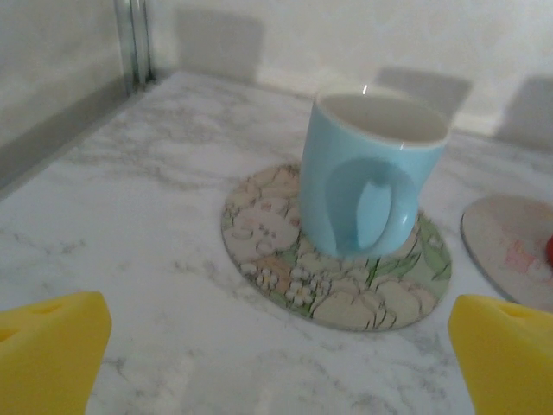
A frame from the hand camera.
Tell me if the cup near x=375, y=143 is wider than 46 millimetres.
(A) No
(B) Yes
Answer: B
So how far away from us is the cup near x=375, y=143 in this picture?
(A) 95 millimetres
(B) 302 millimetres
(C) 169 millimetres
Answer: C
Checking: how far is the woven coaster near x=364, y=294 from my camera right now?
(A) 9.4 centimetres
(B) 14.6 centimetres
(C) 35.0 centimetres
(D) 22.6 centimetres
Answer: D
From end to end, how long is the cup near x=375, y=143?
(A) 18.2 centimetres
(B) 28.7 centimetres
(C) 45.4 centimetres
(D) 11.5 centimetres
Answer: D
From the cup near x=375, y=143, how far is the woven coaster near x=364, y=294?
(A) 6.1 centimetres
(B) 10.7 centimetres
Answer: B
